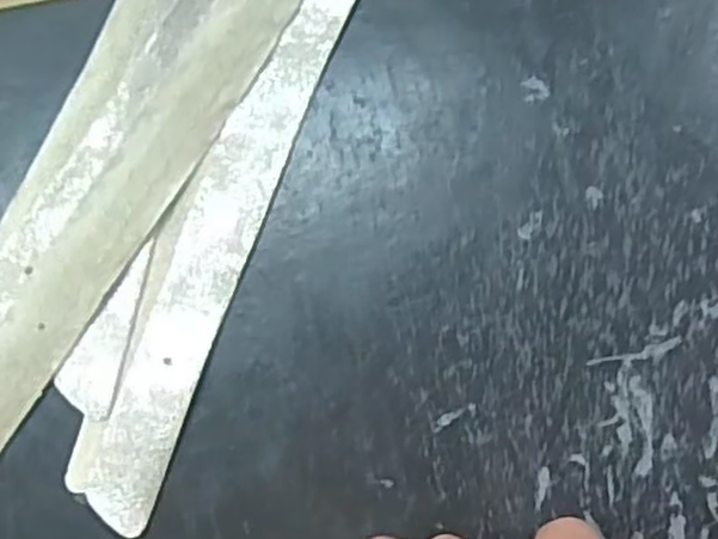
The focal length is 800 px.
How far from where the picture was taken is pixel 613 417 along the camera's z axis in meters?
0.209

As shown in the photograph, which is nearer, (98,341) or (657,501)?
(657,501)

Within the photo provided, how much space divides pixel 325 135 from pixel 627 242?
0.088 m

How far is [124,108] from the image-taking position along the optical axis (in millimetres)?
225

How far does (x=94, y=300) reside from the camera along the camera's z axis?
227mm

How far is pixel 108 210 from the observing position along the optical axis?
0.224 meters

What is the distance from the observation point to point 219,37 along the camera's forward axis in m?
0.222

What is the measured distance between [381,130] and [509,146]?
0.036 metres

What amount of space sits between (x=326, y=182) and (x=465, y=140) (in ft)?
0.131

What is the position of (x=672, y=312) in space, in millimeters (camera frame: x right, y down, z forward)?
(86, 12, 209)

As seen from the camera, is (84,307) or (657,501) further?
(84,307)

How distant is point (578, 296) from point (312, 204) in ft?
0.255

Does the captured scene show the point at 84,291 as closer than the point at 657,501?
No

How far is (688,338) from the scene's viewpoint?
208 mm

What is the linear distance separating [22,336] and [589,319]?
0.496 feet

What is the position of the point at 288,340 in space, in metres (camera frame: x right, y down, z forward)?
(-0.019, 0.020, 0.224)

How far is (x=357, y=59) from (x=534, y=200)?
6.2 cm

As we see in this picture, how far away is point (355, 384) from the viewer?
221 mm

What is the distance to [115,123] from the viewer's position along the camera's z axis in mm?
225

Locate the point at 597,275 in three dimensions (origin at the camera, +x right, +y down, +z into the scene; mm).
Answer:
(66, 1, 213)

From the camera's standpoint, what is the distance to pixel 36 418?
0.232m
